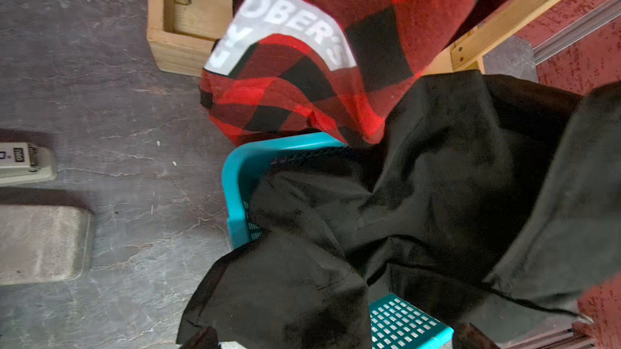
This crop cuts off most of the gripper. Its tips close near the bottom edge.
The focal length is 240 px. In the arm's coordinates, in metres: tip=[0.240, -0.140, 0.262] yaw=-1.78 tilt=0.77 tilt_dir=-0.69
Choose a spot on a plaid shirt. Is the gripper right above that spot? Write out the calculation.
Plaid shirt: pixel (318, 58)
Spot straight below the gripper: (283, 294)
Error right in the image ≈ 0.007 m
Error up in the image ≈ 0.153 m
Image right, in the arm's axes = (cos(yaw), sin(yaw)) = (cos(-1.78), sin(-1.78)) = (-0.208, -0.978)
Image up, in the arm's axes = (-sin(yaw), cos(yaw)) = (0.978, -0.208)
Move = error right · image right + error up · image up = 0.007 · (-0.208, -0.978) + 0.153 · (0.978, -0.208) = (0.148, -0.039) m
Target = tip + move = (0.240, -0.140) + (0.148, -0.039) = (0.388, -0.179) m
Length of the move = √(0.148² + (-0.039)²) = 0.153 m
Lined up (within 0.02 m)? 0.153 ≥ 0.02, so no
